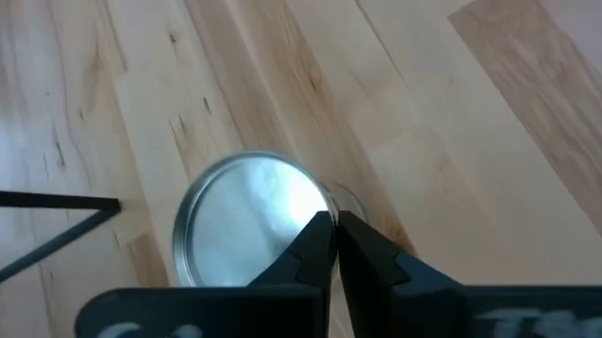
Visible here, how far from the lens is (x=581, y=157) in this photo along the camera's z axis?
165 mm

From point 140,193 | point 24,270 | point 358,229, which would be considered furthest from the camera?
point 24,270

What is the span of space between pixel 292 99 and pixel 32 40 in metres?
0.321

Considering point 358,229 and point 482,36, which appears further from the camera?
point 482,36

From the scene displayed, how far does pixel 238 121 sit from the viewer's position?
0.239m

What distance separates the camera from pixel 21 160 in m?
0.314

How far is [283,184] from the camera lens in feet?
0.395

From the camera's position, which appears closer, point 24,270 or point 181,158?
point 181,158

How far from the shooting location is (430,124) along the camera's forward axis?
19.3 centimetres

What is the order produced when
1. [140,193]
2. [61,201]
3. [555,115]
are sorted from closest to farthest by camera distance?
[555,115], [61,201], [140,193]

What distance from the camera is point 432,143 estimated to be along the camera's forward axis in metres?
0.191

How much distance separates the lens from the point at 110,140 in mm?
280

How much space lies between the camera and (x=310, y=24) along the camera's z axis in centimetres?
23.3

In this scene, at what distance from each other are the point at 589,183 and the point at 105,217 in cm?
34.2

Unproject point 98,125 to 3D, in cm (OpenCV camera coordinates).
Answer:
(-18.8, -4.1, 28.8)

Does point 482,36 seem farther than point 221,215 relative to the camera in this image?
Yes

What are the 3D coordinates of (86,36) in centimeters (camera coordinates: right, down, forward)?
(-21.7, -13.4, 31.3)

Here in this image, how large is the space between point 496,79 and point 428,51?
0.045m

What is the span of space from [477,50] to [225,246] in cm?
18.8

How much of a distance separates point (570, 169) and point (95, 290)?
34.8 centimetres

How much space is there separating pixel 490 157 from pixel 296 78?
13.9 cm

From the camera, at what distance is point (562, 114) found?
171 mm

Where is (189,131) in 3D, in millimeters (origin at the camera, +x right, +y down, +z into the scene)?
(-91, -30, 253)
